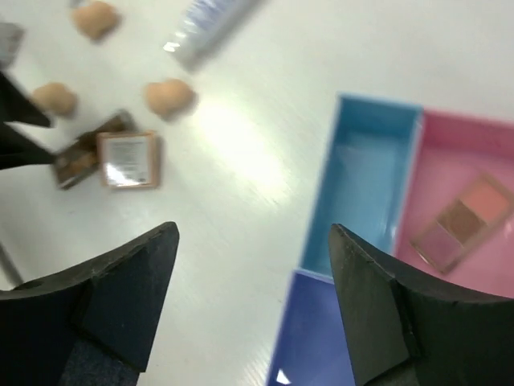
- Would a leftward sideways sweep of the gripper, in the camera's view, be the direction that could clip the long brown eyeshadow palette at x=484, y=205?
a) yes
b) no
- b)
- Which way should the wrist shift in the image, left or right, to go from hovering above the white tube to hovering above the long brown eyeshadow palette?
a) right
b) left
- a)
